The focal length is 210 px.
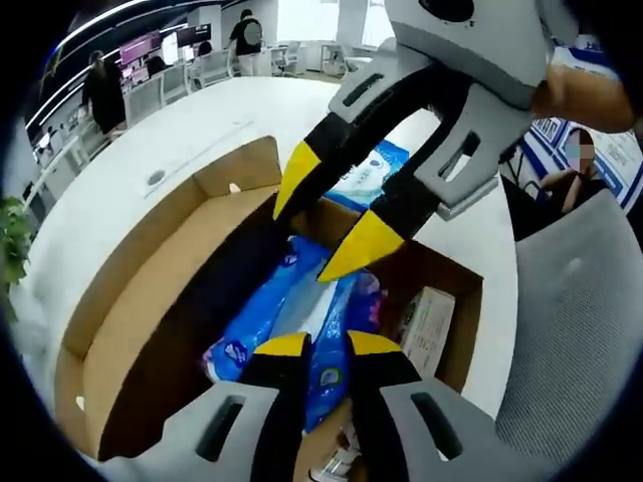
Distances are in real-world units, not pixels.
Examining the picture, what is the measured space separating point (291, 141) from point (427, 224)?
0.262 m

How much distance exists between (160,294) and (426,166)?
0.160 meters

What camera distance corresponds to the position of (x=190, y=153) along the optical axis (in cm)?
31.7

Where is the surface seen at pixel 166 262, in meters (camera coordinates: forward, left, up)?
(0.135, 0.133, -0.019)

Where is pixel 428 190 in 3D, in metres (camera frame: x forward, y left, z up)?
(0.075, -0.039, 0.019)

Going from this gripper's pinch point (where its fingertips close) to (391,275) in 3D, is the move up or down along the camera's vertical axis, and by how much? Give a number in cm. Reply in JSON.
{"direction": "up", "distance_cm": 2.4}

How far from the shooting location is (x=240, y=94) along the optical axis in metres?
0.535

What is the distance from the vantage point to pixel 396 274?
0.143 meters

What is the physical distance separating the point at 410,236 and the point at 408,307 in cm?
8.5

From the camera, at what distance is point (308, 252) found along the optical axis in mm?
149

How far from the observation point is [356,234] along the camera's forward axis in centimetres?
9.1

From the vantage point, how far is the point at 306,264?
142 millimetres

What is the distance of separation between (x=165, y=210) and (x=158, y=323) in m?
0.165

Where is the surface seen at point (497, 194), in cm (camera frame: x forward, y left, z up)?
(32.4, -34.2, 9.0)

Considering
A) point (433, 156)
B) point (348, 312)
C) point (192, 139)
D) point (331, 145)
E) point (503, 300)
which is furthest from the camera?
point (192, 139)

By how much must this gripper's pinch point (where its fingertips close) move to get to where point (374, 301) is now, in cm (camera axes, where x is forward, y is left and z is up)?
(0.8, -3.2, 1.0)

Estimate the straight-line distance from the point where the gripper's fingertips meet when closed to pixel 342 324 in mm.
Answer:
13

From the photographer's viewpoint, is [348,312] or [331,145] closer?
[331,145]

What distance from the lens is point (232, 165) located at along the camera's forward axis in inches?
6.67

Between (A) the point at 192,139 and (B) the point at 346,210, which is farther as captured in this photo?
(A) the point at 192,139

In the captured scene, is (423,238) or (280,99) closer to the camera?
(423,238)

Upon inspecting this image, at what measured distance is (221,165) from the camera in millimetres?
179

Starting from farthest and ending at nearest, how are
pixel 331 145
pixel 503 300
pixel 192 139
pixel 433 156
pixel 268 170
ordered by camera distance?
pixel 192 139 > pixel 503 300 > pixel 268 170 > pixel 331 145 > pixel 433 156

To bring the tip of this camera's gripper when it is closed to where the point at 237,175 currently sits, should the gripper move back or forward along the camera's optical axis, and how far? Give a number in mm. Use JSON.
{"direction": "forward", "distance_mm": 49}

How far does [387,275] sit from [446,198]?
0.286 feet

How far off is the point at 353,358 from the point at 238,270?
9.0 centimetres

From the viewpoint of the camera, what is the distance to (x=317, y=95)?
0.521 m
